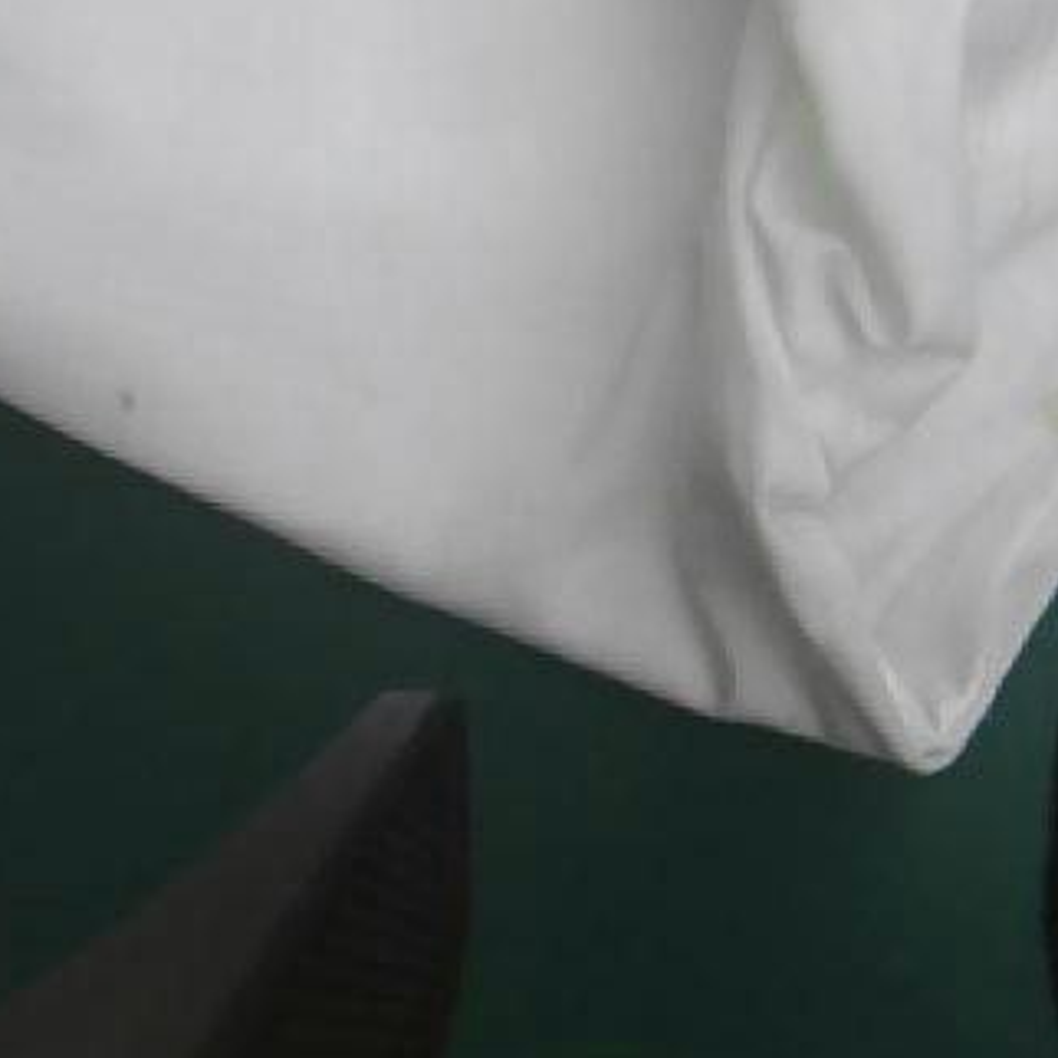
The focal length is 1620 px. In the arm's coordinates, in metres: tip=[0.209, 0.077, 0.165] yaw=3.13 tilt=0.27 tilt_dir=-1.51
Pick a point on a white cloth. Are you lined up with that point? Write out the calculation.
White cloth: pixel (632, 152)
Spot straight below the gripper: (764, 582)
Error right in the picture: about -0.018 m
Error up in the picture: about 0.054 m
Picture right, in the arm's axes = (cos(yaw), sin(yaw)) = (cos(3.13), sin(3.13)) = (-1.000, 0.012)
Picture up, in the arm's axes = (-sin(yaw), cos(yaw)) = (-0.012, -1.000)
Move = error right * picture right + error up * picture up = -0.018 * (-1.000, 0.012) + 0.054 * (-0.012, -1.000) = (0.017, -0.054) m
Target = tip + move = (0.209, 0.077) + (0.017, -0.054) = (0.226, 0.023) m
Distance to move = sqrt(0.017^2 + (-0.054)^2) = 0.057 m
Lined up (within 0.02 m)? 0.057 >= 0.02, so no
